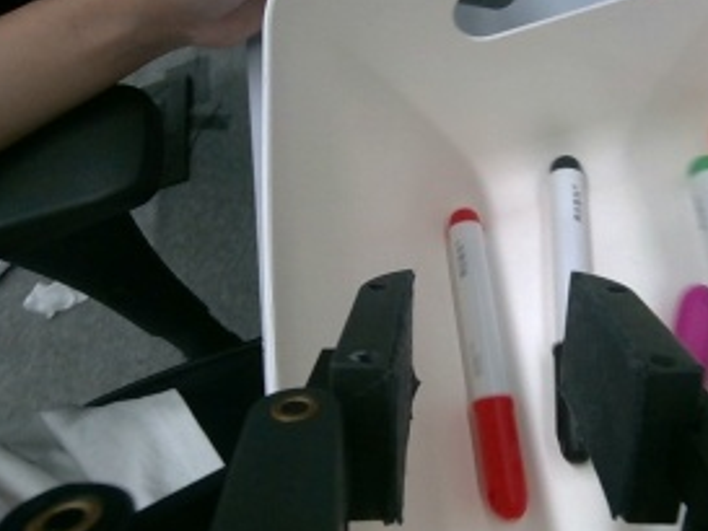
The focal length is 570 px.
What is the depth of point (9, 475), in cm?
32.8
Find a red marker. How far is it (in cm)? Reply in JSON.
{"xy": [499, 459], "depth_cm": 21.6}
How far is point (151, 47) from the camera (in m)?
0.318
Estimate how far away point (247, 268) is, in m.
1.118
